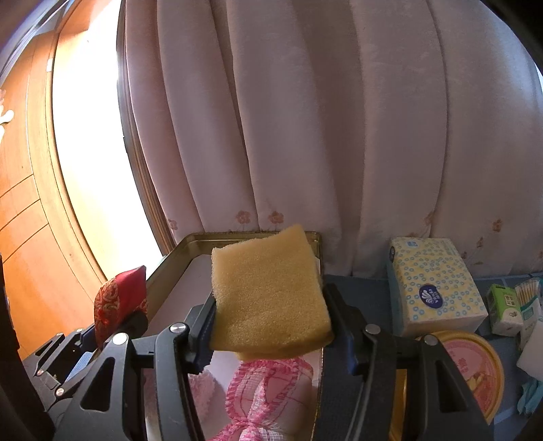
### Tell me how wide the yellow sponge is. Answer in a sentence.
That'd be about 51 mm.

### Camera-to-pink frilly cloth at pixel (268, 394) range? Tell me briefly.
Roughly 91 mm from the viewpoint.

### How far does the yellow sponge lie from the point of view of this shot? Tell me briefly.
About 91 mm from the camera.

